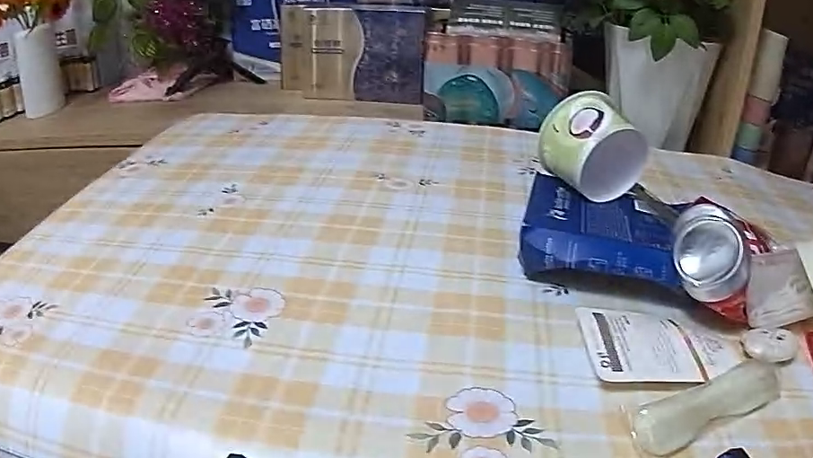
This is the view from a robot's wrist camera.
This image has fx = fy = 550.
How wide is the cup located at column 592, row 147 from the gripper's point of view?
93 mm.
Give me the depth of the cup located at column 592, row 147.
408 mm.
